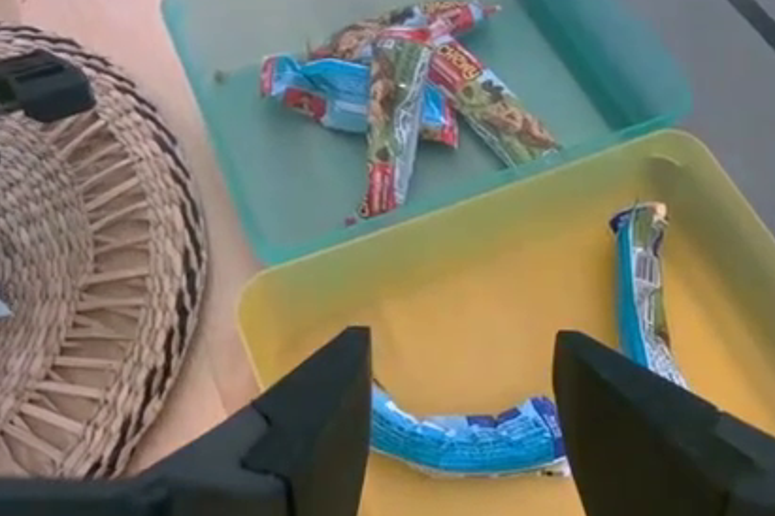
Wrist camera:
Please estimate the fingertips' distance from the yellow tray at <747, 321>. Use cm. Round it. Use a full sentence. Answer: The gap from the gripper tips to the yellow tray at <747, 321> is around 28 cm.
Distance from the end of the fingers to the green tray at <559, 2>, please. Use cm. Round it. Use a full sentence. Answer: The Euclidean distance from the gripper fingertips to the green tray at <559, 2> is 37 cm.
